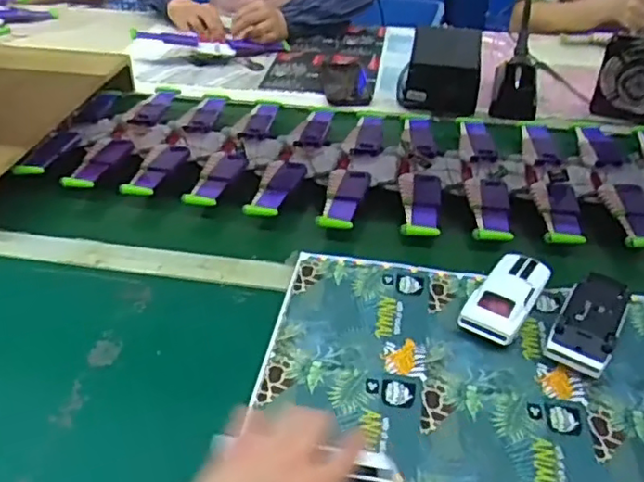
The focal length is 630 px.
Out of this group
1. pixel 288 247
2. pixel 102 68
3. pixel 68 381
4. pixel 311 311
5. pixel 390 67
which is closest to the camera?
pixel 68 381

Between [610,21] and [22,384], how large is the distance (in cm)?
139.6

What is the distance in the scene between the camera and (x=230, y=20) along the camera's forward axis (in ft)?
4.128

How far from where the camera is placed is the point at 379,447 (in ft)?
1.662

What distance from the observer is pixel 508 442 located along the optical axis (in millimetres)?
520

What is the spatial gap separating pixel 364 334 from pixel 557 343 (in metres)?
0.180

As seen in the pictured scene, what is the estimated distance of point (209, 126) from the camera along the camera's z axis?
90.8 cm

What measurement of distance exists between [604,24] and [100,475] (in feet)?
4.662

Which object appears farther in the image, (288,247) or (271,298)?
(288,247)

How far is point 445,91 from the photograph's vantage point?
100.4 centimetres

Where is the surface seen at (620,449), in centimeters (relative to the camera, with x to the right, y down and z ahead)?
(24.6, 17.2, 51.7)

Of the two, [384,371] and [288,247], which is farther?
[288,247]

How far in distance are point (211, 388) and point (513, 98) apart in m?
0.721

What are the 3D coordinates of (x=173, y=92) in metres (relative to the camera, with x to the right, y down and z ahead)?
(-0.240, -0.241, 1.013)

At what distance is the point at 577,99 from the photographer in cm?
109.7

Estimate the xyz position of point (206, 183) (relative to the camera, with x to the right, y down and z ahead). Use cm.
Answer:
(-14.6, -7.3, 78.8)

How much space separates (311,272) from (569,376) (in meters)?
0.278

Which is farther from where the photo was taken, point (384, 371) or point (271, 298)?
point (271, 298)

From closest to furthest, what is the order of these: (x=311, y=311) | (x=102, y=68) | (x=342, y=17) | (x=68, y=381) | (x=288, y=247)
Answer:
(x=68, y=381)
(x=311, y=311)
(x=288, y=247)
(x=102, y=68)
(x=342, y=17)

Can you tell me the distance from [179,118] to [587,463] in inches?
27.80

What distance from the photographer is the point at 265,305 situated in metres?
0.645

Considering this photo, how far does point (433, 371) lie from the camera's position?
22.74 inches

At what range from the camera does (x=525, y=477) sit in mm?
492
